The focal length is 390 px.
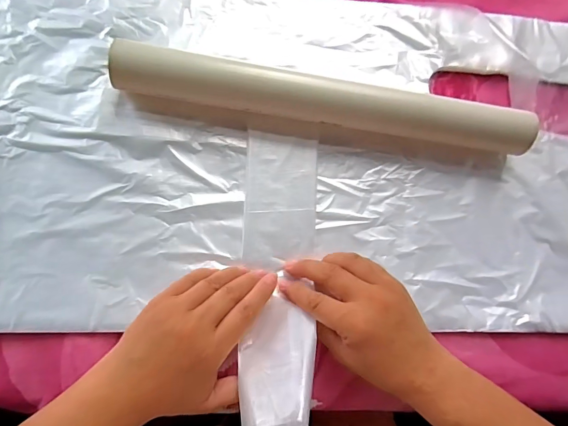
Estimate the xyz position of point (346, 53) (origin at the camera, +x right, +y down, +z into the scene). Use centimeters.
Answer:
(5.8, -14.8, 36.7)

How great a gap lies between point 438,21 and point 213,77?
0.733ft

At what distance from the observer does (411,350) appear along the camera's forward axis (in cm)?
27.3

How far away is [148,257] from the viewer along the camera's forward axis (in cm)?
32.0

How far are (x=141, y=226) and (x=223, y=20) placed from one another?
199mm

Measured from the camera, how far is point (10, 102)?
0.322 m

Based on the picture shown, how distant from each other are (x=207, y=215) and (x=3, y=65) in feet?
0.696

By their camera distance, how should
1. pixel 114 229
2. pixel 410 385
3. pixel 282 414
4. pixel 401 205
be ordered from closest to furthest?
1. pixel 282 414
2. pixel 410 385
3. pixel 114 229
4. pixel 401 205

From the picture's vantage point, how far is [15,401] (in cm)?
29.9

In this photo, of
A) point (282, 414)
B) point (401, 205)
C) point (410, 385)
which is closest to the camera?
point (282, 414)

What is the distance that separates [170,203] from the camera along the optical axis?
32.6 cm

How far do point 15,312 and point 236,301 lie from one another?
6.93 inches

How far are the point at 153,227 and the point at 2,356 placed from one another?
15.4 cm

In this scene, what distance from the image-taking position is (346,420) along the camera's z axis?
39.1 centimetres

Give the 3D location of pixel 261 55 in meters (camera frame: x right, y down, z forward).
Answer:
(-0.020, -0.141, 0.354)

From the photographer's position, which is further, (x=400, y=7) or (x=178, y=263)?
(x=400, y=7)

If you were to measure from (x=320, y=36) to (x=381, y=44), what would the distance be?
58 millimetres

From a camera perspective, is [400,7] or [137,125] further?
[400,7]

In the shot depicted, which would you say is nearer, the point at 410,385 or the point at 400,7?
the point at 410,385

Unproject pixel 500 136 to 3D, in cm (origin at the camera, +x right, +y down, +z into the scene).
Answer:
(18.6, -6.6, 34.0)

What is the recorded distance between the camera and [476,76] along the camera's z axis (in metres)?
0.385

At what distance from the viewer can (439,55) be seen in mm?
375

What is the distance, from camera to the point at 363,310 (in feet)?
0.906
